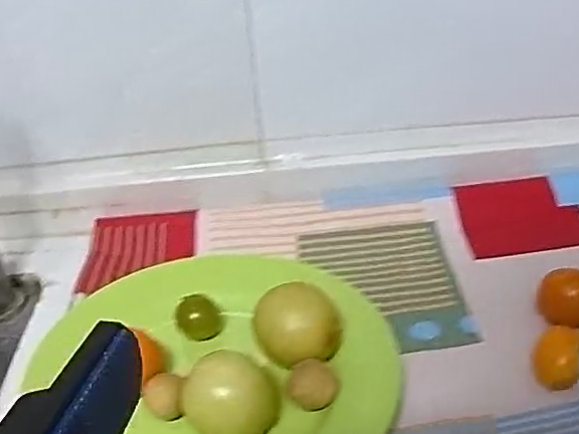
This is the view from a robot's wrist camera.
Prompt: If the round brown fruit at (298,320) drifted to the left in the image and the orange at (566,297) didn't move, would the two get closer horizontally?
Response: No.

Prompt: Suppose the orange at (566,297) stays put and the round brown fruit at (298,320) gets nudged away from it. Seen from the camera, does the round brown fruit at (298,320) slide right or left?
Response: Left.

